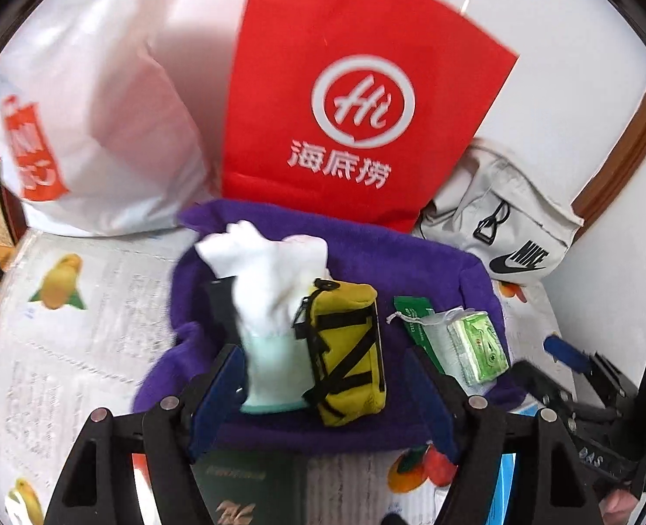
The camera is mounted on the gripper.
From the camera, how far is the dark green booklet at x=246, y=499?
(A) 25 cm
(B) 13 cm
B
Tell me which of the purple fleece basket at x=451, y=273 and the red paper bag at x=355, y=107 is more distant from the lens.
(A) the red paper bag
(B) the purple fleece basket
B
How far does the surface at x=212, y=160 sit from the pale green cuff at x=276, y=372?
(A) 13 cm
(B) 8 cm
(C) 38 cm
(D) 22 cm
D
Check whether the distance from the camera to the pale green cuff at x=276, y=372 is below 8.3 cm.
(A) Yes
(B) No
B
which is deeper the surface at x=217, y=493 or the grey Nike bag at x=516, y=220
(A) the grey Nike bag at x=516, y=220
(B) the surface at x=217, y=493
A
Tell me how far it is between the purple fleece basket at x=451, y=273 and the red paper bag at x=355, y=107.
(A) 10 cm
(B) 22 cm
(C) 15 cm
B
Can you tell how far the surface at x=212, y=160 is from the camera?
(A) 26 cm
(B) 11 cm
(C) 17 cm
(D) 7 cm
A
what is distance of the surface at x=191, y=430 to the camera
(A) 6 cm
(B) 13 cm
A
